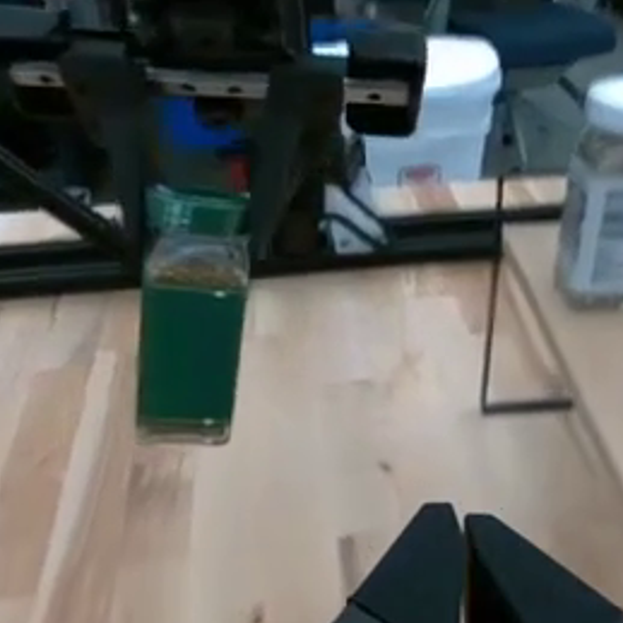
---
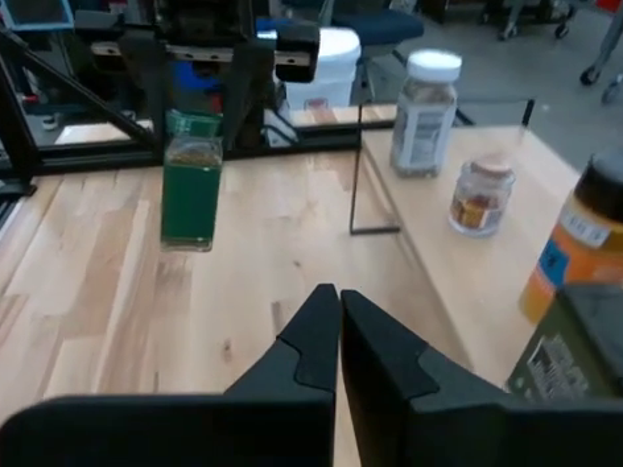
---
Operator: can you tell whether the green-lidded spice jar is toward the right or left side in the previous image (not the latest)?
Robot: left
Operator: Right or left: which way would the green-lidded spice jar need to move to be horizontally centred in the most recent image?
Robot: right
